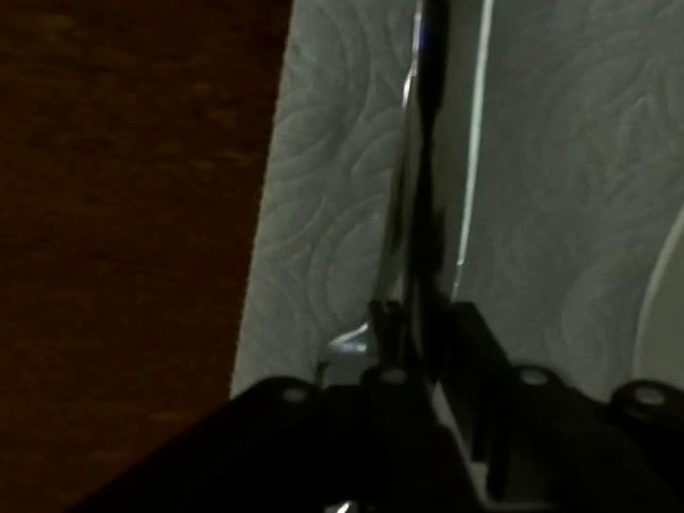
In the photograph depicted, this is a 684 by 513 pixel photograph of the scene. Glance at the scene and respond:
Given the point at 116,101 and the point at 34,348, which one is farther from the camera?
the point at 34,348

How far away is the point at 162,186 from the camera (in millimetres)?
191

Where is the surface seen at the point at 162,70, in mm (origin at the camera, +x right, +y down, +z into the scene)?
(-46, -48, 177)

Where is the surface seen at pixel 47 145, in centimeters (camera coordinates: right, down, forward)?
(-7.9, -3.0, 18.2)

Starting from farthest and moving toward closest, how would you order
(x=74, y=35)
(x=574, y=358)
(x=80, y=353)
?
(x=574, y=358)
(x=80, y=353)
(x=74, y=35)

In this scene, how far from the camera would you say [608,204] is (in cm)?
21.0

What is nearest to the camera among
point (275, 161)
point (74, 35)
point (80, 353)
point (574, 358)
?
point (74, 35)

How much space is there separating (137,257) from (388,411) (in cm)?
11.3

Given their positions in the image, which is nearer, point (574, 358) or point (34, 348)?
point (34, 348)

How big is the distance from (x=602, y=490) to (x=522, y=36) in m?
0.128

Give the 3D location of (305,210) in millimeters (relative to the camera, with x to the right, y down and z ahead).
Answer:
(-11, -13, 199)

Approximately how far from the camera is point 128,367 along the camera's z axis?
21.7 centimetres

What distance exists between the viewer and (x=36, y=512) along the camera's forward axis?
0.241 metres

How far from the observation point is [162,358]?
217 millimetres

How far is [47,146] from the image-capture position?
18.2 cm

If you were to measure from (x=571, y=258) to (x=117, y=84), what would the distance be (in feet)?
0.463

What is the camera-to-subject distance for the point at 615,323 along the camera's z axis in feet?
0.759

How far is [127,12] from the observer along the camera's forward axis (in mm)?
170

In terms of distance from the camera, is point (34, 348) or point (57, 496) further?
point (57, 496)

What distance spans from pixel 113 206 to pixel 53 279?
0.031 metres

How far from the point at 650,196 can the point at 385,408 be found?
0.133 metres

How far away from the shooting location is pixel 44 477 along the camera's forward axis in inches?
9.21
